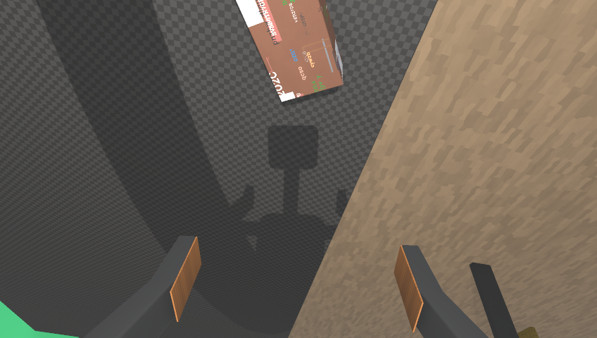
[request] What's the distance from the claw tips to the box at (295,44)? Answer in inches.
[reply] 9.6 inches
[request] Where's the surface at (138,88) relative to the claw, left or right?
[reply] left
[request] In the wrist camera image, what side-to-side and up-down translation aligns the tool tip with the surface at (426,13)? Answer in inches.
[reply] right 5.5 inches / up 4.0 inches
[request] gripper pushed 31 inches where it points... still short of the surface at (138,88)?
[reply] no
